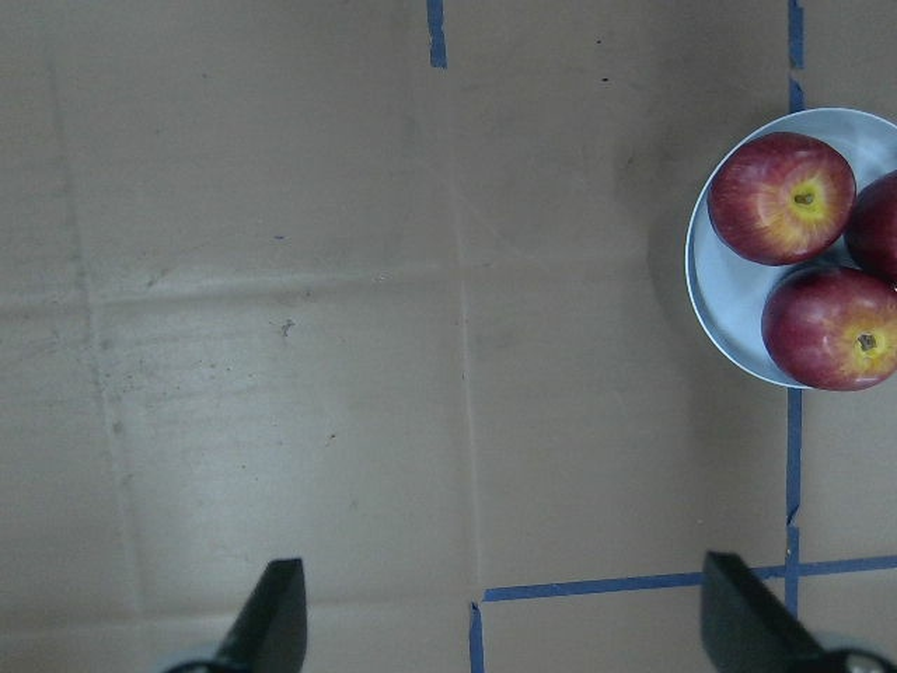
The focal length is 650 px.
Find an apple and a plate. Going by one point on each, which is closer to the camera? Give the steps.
Apple: at (782, 192), depth ≈ 37.1 cm
Plate: at (730, 286), depth ≈ 44.2 cm
Comparison: 37.1 < 44.2
Closer: apple
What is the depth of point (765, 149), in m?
0.378
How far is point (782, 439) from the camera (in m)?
0.464
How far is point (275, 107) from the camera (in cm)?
42.3
